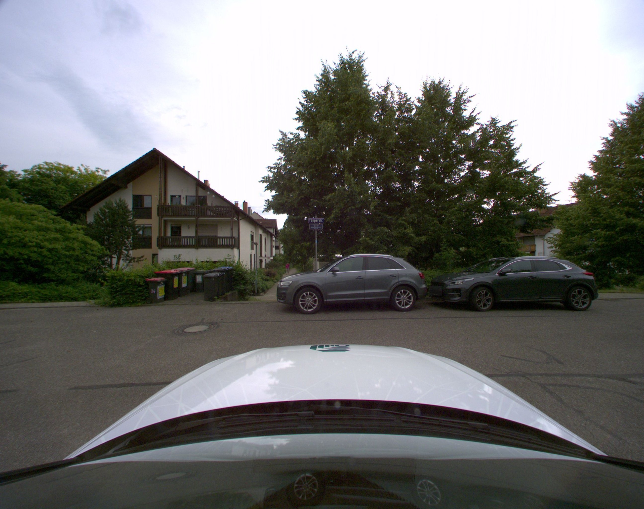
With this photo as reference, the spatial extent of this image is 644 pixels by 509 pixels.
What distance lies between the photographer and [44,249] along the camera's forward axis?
440 inches

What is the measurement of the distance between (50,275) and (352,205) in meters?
14.3

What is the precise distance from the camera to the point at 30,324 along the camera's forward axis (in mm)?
5493

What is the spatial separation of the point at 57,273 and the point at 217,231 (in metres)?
12.3

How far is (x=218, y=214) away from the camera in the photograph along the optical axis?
22.0m

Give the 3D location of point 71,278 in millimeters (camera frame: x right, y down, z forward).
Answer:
(-12860, 1265, 12176)

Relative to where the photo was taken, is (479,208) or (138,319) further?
(479,208)

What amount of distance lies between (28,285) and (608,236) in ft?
94.6

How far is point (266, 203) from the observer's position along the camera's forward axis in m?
11.2

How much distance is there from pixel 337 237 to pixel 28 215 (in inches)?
584

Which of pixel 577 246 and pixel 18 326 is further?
pixel 577 246

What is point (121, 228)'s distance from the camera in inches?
654

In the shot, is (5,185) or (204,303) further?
(5,185)

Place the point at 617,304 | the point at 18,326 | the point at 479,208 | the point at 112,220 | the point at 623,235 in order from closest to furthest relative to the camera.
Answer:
the point at 18,326 < the point at 617,304 < the point at 479,208 < the point at 623,235 < the point at 112,220

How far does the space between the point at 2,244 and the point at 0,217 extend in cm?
121

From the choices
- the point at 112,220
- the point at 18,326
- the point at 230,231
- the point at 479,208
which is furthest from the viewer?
the point at 230,231

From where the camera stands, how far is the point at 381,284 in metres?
6.57

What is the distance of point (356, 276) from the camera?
21.3 ft

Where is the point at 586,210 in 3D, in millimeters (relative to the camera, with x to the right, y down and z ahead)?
(15746, -2538, 14613)

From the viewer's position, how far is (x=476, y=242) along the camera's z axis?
37.0 feet

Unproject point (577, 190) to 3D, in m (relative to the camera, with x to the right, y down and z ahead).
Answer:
(16.32, -3.99, 15.68)

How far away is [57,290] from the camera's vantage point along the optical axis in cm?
1138

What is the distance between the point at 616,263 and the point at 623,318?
12.0m
